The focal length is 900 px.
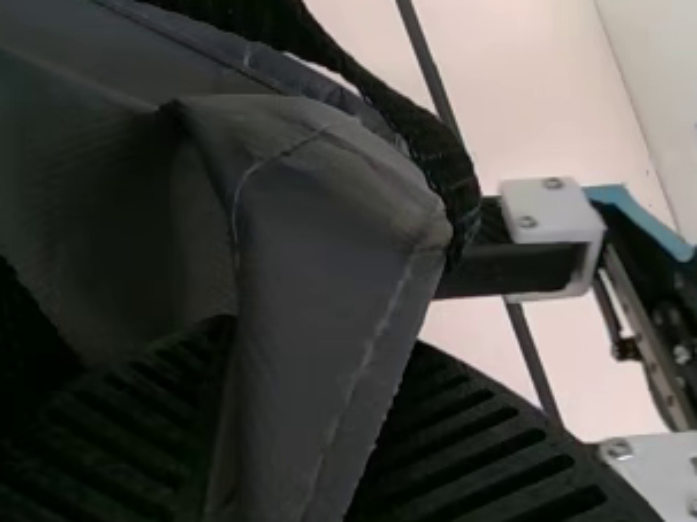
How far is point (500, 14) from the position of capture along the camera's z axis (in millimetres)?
704

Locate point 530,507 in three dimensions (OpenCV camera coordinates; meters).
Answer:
(0.018, 0.024, 0.088)

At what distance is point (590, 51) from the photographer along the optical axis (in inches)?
31.70

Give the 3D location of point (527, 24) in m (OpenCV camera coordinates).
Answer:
(0.147, -0.194, 0.736)

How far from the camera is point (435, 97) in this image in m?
0.606

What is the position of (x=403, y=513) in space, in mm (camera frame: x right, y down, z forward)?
(6, 25, 90)

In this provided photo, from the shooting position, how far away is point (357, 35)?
22.29 inches

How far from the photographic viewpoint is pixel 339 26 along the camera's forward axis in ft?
1.827

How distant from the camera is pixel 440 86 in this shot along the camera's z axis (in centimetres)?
61.5

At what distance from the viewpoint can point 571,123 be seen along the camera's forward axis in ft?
2.432

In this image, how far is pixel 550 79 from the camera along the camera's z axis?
73.8cm

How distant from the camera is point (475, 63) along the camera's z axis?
65.7 centimetres

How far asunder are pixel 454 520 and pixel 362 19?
0.516 m

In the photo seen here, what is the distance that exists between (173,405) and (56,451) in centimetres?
1.6
